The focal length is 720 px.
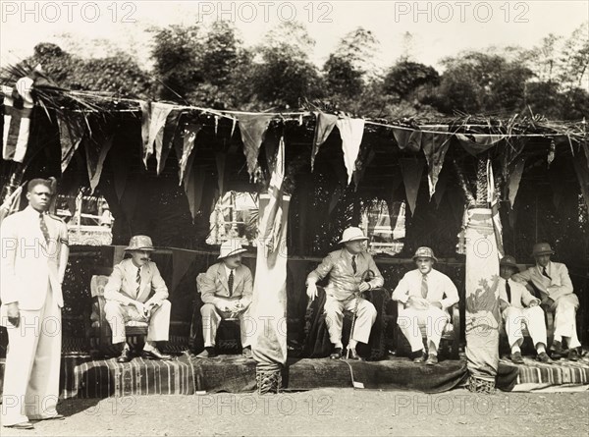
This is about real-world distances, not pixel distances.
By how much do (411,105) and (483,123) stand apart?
22291 mm

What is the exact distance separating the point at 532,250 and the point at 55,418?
23.9 ft

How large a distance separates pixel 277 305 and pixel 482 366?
256 cm

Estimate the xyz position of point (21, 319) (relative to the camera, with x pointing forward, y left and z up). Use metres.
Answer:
(6.83, 2.58, -0.96)

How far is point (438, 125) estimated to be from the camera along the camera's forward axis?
27.0 ft

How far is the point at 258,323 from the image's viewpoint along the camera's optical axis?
8164 mm

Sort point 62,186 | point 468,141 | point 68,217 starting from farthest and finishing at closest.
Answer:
1. point 68,217
2. point 62,186
3. point 468,141

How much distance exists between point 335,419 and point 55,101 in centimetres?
426

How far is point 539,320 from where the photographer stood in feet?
30.6

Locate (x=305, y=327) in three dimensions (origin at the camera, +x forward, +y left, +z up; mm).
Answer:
(9234, -144, -1391)

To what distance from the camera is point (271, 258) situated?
8219 millimetres

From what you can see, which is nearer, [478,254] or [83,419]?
[83,419]

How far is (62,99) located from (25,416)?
121 inches

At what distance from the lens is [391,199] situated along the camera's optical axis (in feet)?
36.7

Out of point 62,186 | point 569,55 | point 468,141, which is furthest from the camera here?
point 569,55

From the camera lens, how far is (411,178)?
29.5ft

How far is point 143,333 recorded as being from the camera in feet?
28.3

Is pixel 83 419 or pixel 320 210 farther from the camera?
pixel 320 210

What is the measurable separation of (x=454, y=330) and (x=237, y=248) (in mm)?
2946

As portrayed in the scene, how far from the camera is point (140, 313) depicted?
859cm

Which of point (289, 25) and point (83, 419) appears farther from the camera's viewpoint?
point (289, 25)

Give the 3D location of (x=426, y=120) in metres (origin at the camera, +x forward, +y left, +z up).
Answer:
(8.18, -1.49, 1.11)

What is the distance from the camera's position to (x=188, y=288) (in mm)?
10633
